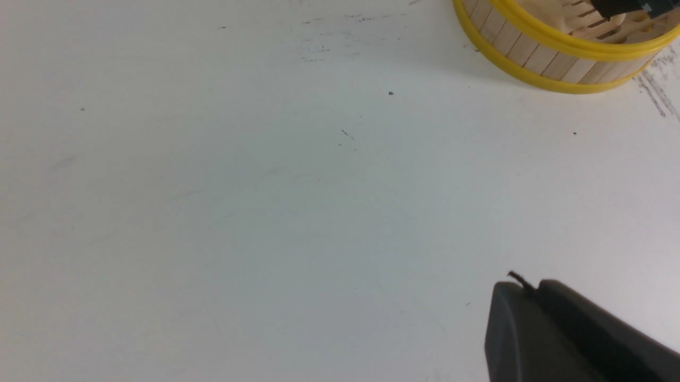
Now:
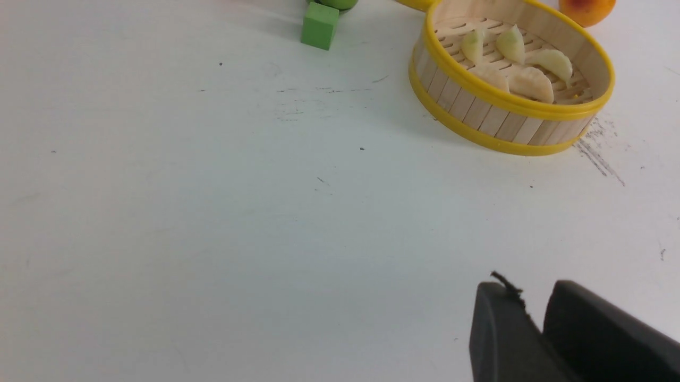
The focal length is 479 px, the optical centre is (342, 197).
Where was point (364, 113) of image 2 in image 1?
[396, 46]
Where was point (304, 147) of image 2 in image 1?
[329, 93]
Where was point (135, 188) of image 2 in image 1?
[162, 147]
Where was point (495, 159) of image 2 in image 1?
[539, 99]
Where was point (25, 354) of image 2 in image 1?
[79, 314]
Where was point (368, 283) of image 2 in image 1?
[386, 247]
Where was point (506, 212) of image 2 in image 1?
[540, 165]
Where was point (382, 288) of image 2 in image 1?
[399, 251]
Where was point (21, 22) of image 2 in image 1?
out of view
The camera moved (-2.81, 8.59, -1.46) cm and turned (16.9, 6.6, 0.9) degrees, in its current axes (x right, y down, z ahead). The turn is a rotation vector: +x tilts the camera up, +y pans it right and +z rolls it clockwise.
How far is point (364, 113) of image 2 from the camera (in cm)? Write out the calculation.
In image 1: (396, 46)
Lens distortion: small
With the camera's turn undone = (396, 46) rotated by (-16.9, -6.6, -0.9) degrees = (338, 192)
Parallax in y = 192 - 113 = 79 px
Pixels from centre = 192 - 197 = -5 px
Depth = (focal length · move down - pixels from centre · move ahead) / parallax = (479 · 8.59 - (-5) · (-1.46)) / 79 = (4114.61 - 7.3) / 79 = 4107.31 / 79 = 52.0 cm
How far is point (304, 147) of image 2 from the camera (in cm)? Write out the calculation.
In image 1: (329, 93)
Lens distortion: small
With the camera's turn undone = (329, 93) rotated by (-16.9, -6.6, -0.9) degrees = (273, 236)
Parallax in y = 236 - 147 = 89 px
Pixels from centre = 236 - 197 = 39 px
Depth = (focal length · move down - pixels from centre · move ahead) / parallax = (479 · 8.59 - 39 · (-1.46)) / 89 = (4114.61 - (-56.94)) / 89 = 4171.55 / 89 = 46.9 cm
